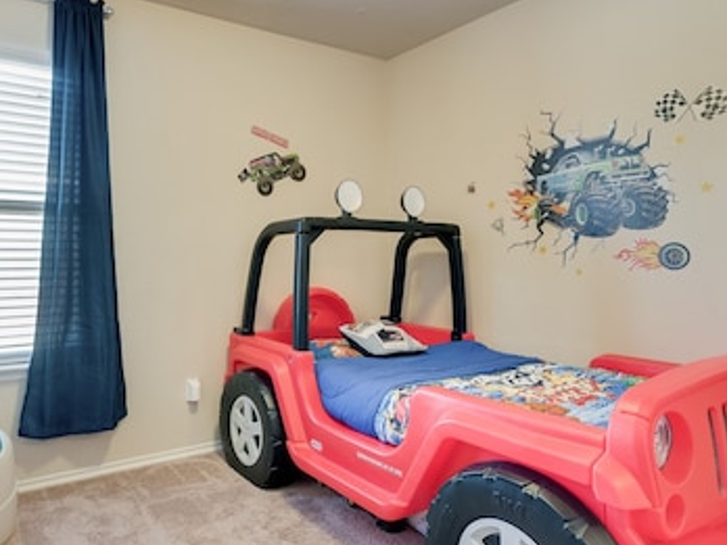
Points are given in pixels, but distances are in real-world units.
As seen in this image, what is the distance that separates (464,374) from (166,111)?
6.62 feet

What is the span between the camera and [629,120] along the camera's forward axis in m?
2.67

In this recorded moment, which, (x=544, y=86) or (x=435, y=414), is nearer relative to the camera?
(x=435, y=414)

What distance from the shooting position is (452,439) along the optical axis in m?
1.76

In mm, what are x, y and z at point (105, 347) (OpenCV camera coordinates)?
(-1282, 371, 2468)

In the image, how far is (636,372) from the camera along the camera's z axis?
2.44 metres

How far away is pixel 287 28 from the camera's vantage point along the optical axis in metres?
3.17

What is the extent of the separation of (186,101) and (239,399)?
166cm

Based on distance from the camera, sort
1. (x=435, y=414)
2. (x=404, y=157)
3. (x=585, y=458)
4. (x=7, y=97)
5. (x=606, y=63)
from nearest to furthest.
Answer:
1. (x=585, y=458)
2. (x=435, y=414)
3. (x=7, y=97)
4. (x=606, y=63)
5. (x=404, y=157)

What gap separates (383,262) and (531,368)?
1.50 meters

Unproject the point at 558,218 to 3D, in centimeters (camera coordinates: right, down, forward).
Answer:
(93, -28, 291)

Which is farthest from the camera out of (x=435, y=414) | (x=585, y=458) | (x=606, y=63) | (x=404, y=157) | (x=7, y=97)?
(x=404, y=157)

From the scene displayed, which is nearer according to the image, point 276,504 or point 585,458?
point 585,458

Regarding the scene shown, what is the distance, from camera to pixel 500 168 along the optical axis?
10.4 feet

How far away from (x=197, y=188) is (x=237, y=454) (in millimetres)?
1455

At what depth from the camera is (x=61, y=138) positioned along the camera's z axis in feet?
7.66

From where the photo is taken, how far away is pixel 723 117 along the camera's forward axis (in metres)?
2.42

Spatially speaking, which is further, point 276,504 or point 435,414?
point 276,504

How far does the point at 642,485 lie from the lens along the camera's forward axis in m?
1.38

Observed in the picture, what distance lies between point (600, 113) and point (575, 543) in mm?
2025

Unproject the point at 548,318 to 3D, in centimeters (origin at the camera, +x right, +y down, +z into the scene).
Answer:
(90, 23, 297)

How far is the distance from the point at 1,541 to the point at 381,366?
1.68 metres

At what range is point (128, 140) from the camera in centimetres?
263
